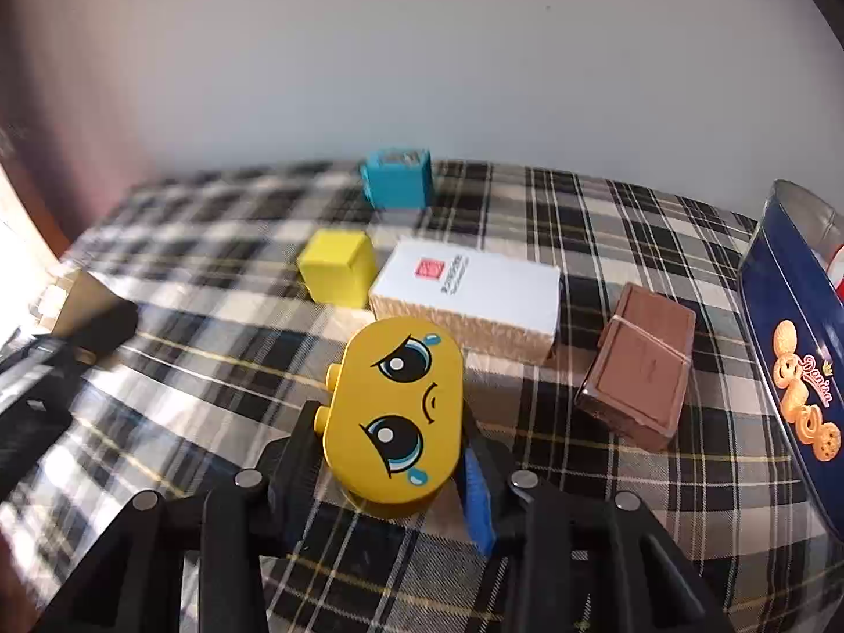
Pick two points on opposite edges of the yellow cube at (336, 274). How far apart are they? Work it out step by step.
Real size ≈ 4.1 cm
Opposite edges: (334, 306), (339, 228)
Apparent size = √((339 - 334)² + (306 - 228)²) = 78 px
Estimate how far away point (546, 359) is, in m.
0.14
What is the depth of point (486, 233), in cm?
20.9
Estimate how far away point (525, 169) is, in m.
0.27
